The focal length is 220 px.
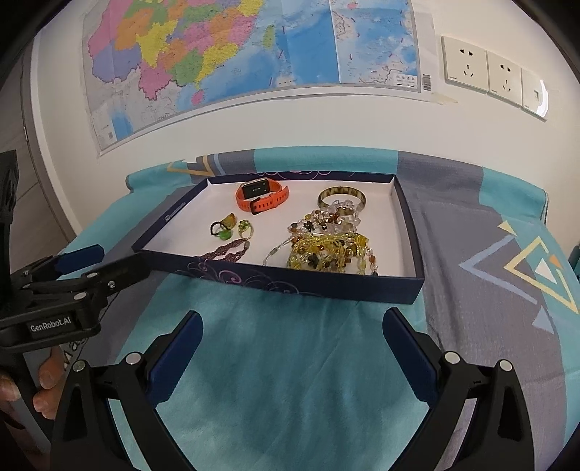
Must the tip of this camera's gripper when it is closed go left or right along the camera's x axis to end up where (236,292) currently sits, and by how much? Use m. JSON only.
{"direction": "left", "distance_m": 0.049}

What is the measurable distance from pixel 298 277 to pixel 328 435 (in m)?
0.113

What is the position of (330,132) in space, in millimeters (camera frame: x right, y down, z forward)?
(65, -201, 336)

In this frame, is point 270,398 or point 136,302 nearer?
point 270,398

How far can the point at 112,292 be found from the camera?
0.096m

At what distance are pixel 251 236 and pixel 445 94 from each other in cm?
37.6

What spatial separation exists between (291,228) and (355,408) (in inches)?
7.29

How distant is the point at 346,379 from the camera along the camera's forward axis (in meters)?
0.122

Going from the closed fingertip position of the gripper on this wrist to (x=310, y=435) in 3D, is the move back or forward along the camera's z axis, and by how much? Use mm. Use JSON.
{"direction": "back", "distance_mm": 33}

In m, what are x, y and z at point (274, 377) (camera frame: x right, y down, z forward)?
(-0.011, 0.084, 0.129)

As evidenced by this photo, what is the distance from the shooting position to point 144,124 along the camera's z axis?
404 millimetres

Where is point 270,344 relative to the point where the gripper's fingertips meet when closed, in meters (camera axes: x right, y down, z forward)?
(-0.016, 0.031, 0.020)

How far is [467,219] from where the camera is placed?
0.225 m

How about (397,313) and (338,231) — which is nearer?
(397,313)

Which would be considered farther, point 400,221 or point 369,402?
point 400,221

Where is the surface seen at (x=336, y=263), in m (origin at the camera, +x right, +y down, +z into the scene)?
(0.039, 0.011, 0.189)

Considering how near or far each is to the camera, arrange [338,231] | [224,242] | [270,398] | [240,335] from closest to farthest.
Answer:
[270,398] → [240,335] → [338,231] → [224,242]

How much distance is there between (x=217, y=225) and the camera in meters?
0.275

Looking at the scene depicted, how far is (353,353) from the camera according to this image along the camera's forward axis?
13.5 cm

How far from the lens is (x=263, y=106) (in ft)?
1.093

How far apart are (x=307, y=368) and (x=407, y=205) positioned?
0.183 meters

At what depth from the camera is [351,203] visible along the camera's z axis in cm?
24.1

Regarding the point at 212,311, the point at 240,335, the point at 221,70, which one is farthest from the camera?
the point at 221,70

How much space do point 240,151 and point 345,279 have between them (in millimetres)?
349

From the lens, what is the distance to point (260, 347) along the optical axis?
0.484 feet

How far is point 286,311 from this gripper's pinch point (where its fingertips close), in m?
0.043

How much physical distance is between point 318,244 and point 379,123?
254 millimetres
